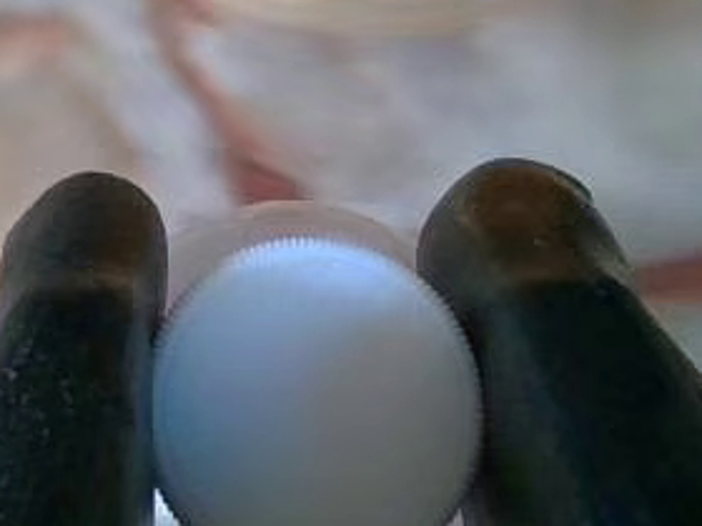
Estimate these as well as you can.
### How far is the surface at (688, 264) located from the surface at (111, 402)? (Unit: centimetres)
18.6

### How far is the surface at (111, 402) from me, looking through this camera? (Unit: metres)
0.067

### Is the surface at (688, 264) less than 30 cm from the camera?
yes

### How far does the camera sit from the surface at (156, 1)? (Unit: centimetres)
23.2

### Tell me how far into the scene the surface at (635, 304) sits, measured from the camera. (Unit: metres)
0.080

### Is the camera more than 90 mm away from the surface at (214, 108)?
yes

